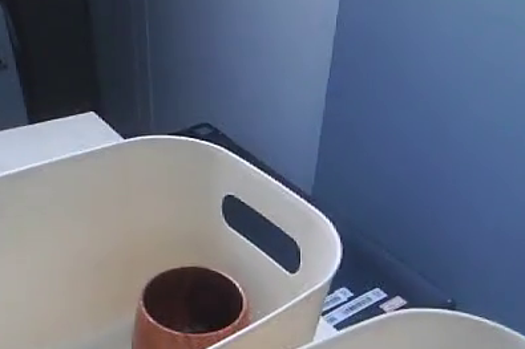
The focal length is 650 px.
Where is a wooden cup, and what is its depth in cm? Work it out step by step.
Position in the image: (190, 321)
Edge pixels: (131, 337), (235, 283)
Apparent size = √((235 - 131)² + (337 - 283)²) = 117 px
Physical size ≈ 7.2 cm
Distance from the camera = focal length · physical size / apparent size = 650 · 7.2 / 117 = 40.0 cm
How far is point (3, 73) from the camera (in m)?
1.399
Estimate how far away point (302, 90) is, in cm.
103.3
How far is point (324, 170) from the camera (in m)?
1.032
